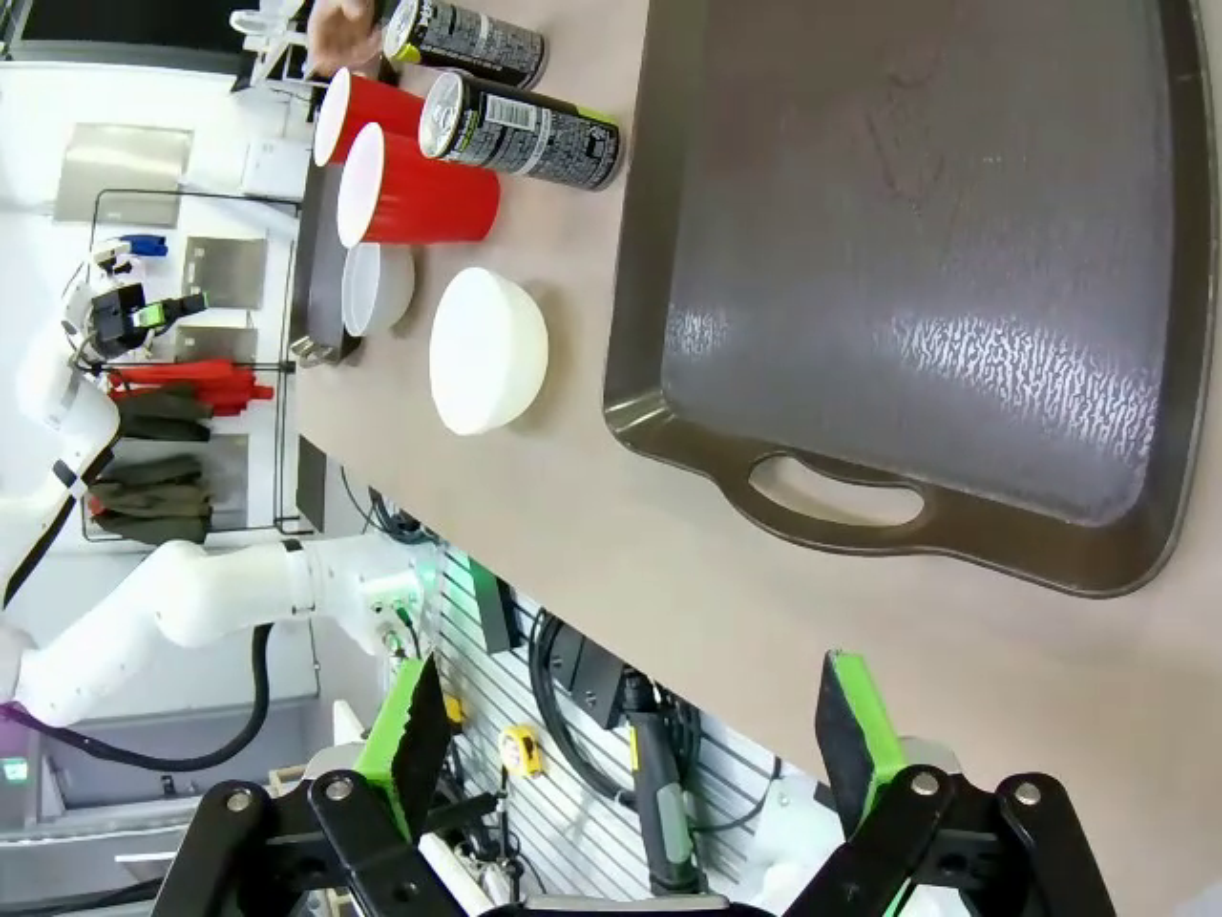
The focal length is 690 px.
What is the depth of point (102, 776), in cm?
338.0
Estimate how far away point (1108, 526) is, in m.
0.199
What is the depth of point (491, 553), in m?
0.533
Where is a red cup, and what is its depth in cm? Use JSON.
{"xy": [401, 199], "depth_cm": 45.1}
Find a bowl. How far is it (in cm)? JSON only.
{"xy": [489, 329], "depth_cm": 43.8}
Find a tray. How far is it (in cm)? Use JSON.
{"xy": [919, 247], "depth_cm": 25.3}
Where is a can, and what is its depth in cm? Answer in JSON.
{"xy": [478, 123], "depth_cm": 33.3}
